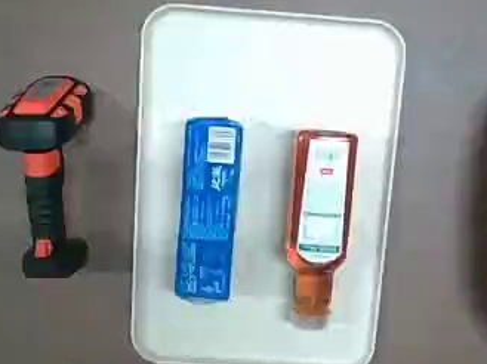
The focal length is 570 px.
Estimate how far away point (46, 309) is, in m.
0.62
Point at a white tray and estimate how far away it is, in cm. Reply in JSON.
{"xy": [283, 74], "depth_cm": 58.0}
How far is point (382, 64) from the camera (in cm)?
57.9
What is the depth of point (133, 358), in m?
0.63
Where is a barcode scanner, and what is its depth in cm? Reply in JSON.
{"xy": [46, 113], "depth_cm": 50.3}
